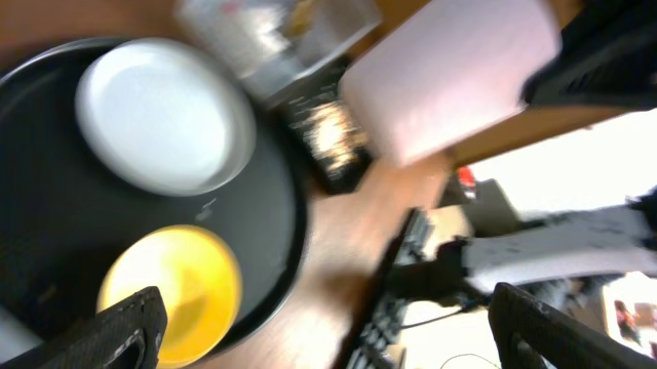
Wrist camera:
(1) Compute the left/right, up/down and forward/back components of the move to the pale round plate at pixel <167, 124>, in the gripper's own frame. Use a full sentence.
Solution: In the tool frame, the offset from the fingertips to the pale round plate at pixel <167, 124> is 0.190 m to the left, 0.036 m down and 0.311 m forward.
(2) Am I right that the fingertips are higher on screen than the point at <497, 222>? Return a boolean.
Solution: False.
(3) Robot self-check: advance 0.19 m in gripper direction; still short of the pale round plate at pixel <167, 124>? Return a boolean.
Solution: True
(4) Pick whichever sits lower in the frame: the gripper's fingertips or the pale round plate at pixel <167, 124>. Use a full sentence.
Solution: The gripper's fingertips are lower in the frame.
